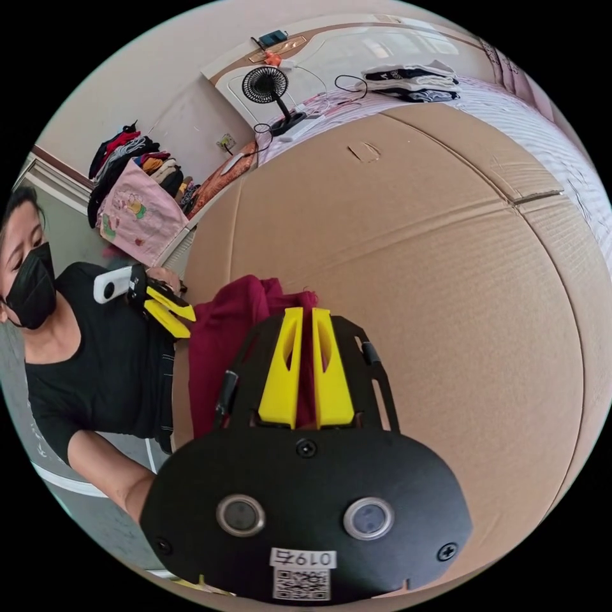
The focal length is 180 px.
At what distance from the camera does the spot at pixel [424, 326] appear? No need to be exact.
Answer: Roughly 0.21 meters.
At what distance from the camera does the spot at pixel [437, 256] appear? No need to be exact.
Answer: Roughly 0.22 meters.
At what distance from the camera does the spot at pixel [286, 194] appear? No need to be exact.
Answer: Roughly 0.44 meters.
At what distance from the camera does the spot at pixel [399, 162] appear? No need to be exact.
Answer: Roughly 0.30 meters.
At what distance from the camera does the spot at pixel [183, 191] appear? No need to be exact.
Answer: Roughly 1.05 meters.
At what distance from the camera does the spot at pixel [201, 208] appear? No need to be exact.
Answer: Roughly 0.96 meters.
